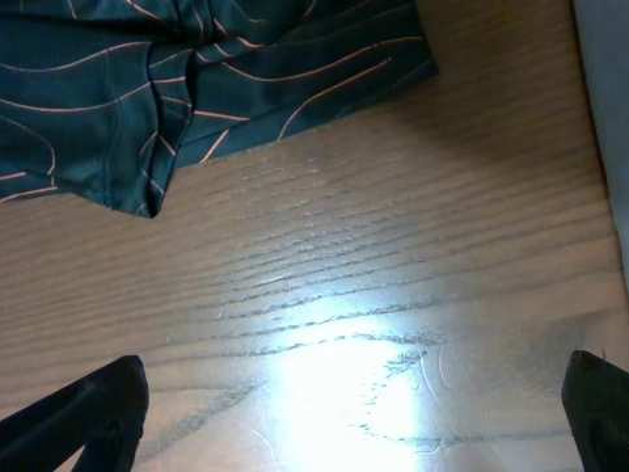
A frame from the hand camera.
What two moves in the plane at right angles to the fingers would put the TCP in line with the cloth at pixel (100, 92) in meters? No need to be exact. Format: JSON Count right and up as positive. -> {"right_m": -0.11, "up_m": 0.05}
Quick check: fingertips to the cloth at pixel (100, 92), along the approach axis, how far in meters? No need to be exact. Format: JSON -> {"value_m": 0.12}
